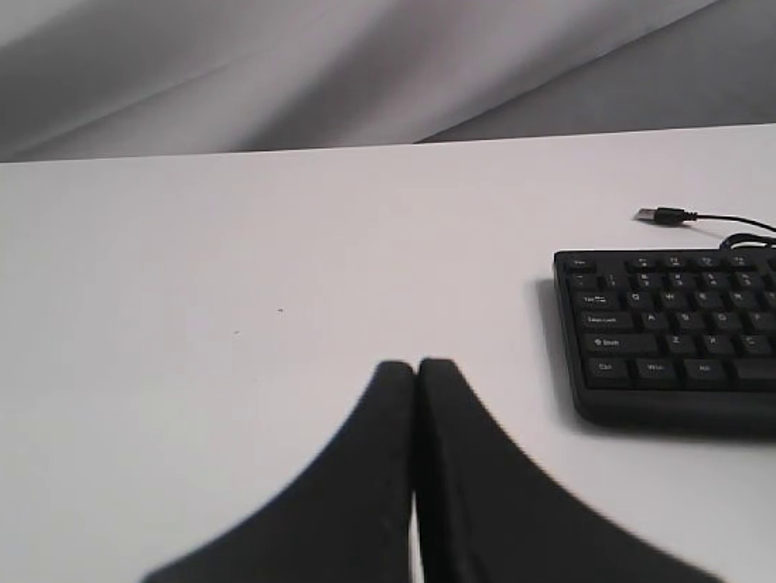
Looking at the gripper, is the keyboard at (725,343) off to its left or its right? right
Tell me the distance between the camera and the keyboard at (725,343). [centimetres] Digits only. 36.4
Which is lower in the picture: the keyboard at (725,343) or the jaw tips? the jaw tips
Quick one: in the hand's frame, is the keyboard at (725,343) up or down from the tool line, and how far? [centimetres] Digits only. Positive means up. -10.0
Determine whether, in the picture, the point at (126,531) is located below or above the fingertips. below
